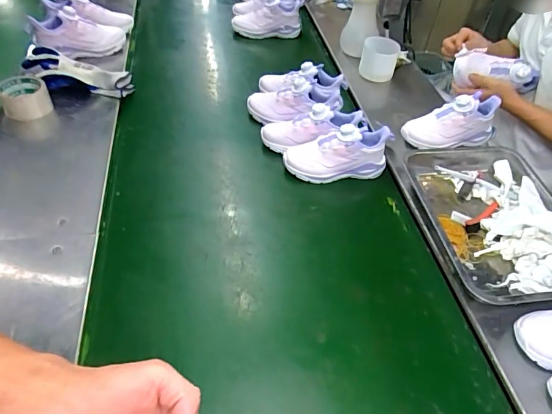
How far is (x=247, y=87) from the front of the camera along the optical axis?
3.862ft

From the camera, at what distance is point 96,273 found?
2.287 feet

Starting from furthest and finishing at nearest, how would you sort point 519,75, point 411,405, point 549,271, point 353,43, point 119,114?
point 353,43
point 119,114
point 519,75
point 549,271
point 411,405

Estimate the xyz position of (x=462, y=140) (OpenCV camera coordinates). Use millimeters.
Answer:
(409, -145, 894)

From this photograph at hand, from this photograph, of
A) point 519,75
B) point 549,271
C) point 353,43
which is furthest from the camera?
point 353,43

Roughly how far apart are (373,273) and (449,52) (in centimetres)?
58.0

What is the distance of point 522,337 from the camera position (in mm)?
575

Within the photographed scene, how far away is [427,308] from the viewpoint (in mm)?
654

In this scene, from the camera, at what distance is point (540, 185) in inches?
29.99

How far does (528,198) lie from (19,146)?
1006 millimetres

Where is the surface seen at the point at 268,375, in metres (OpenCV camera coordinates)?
(-0.011, 0.236, 0.585)

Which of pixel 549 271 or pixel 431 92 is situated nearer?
pixel 549 271

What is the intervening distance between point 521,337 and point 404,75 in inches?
32.39

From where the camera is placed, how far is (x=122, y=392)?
0.310 meters

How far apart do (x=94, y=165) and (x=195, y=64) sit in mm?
556

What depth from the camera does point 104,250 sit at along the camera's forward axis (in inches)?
28.70

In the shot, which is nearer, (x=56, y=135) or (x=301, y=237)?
(x=301, y=237)

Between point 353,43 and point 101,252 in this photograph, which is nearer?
point 101,252

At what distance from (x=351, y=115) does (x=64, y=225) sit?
595 mm

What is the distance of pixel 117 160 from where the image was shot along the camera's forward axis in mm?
900

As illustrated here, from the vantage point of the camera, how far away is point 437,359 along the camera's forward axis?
60.3 cm

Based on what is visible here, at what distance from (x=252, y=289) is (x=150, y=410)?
36.1cm

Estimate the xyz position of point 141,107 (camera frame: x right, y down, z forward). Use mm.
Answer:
(-329, -245, 1043)
